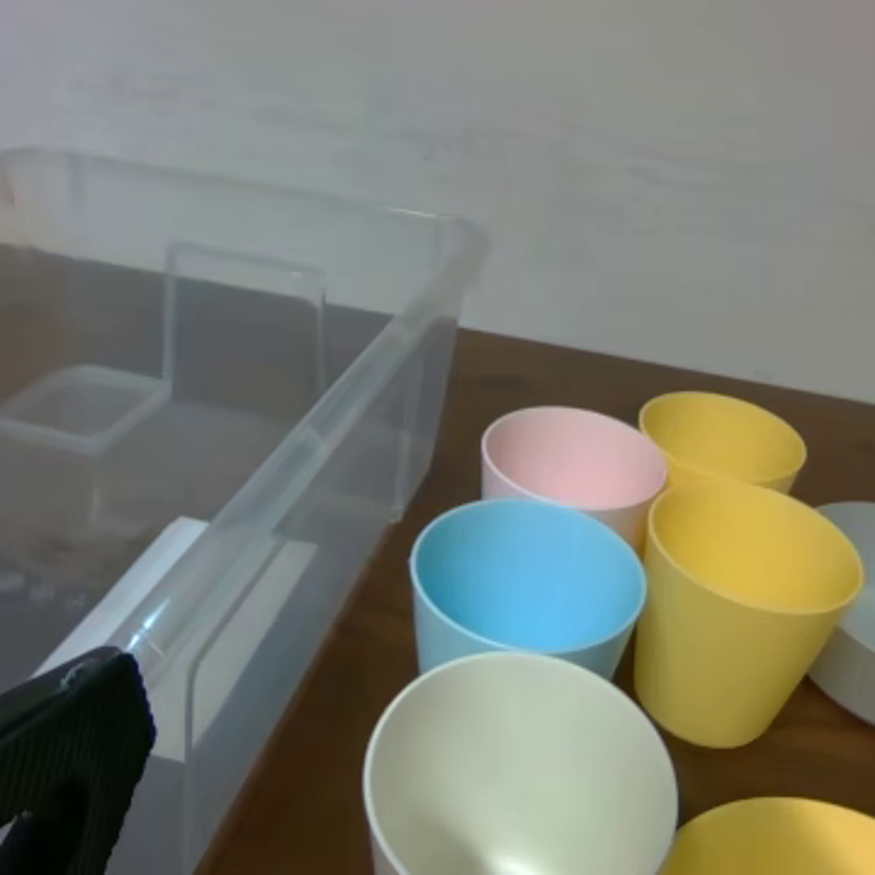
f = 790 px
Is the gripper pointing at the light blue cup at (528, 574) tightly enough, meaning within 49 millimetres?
No
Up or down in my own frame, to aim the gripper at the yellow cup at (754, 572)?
Down
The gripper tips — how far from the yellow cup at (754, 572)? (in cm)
24.9 centimetres
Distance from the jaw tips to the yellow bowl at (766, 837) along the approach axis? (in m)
0.089 metres
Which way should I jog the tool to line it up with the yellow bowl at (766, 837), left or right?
Right
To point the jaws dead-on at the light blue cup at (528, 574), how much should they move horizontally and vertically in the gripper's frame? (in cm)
0.5 centimetres to the right, then 10.0 centimetres down
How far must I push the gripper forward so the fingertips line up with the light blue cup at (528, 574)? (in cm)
17.6 centimetres
